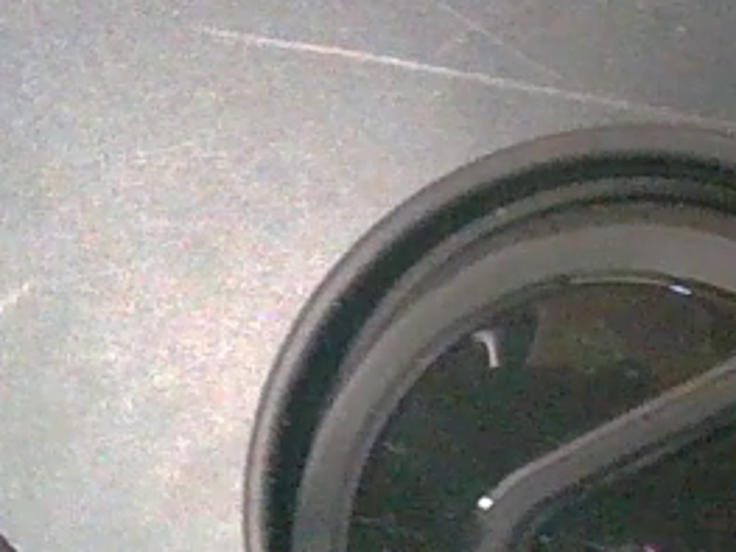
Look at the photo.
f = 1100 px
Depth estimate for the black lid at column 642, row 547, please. 10.7 cm.
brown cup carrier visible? No.
